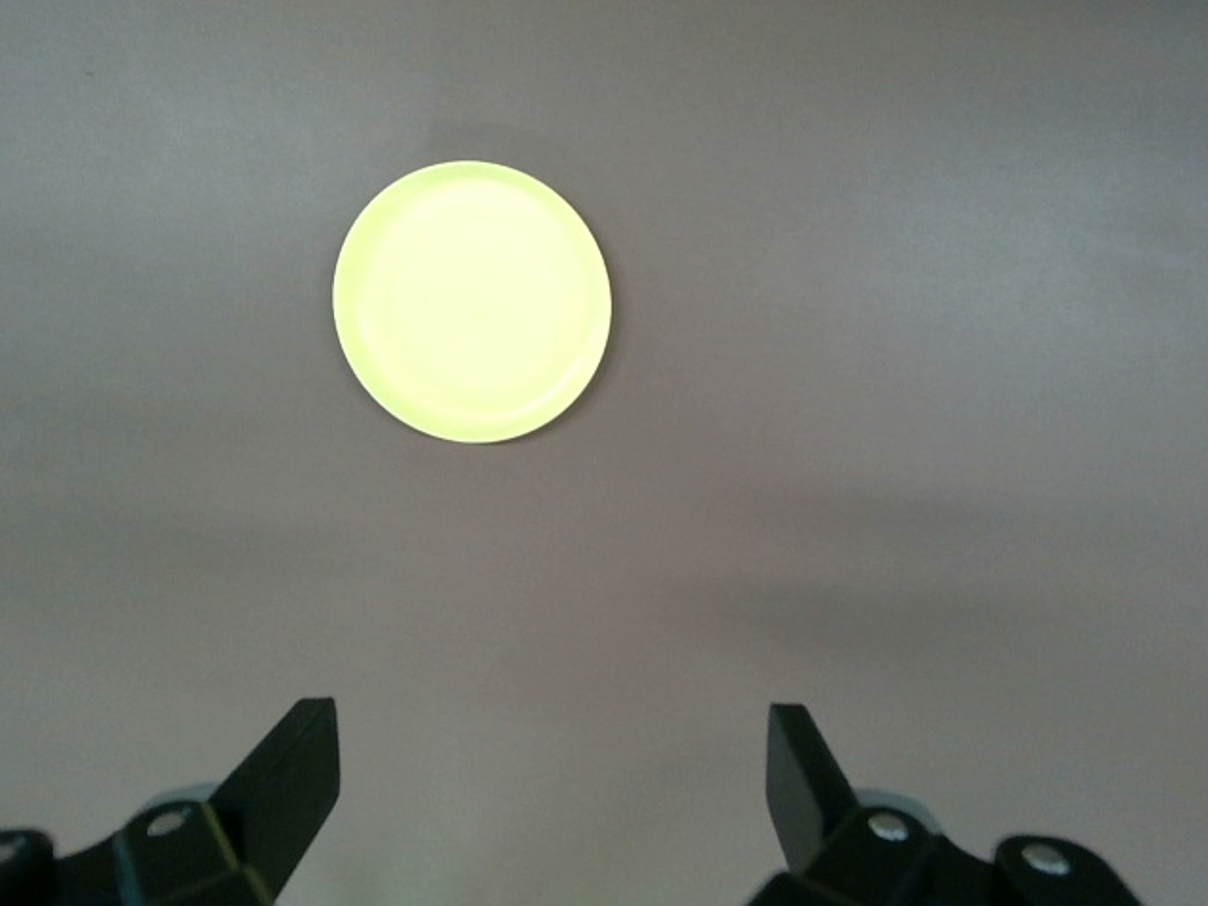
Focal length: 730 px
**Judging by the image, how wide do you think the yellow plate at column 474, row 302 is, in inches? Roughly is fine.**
7 inches

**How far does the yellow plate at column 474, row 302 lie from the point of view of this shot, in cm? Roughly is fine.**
50 centimeters

